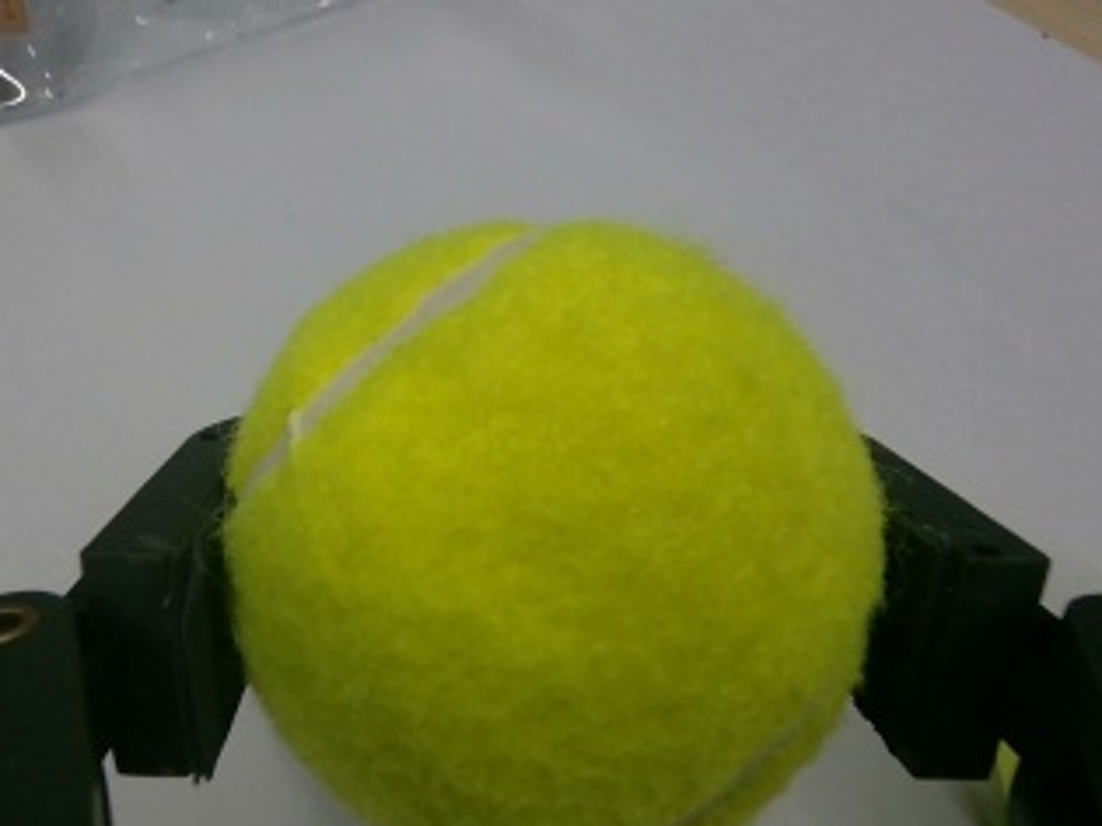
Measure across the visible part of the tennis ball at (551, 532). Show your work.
Real size ~ 6.1 cm
Edges: (222, 532), (879, 532)
Size in the image = 879 - 222 = 657 px
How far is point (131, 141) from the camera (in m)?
0.240
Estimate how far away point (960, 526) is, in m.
0.073
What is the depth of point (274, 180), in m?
0.234
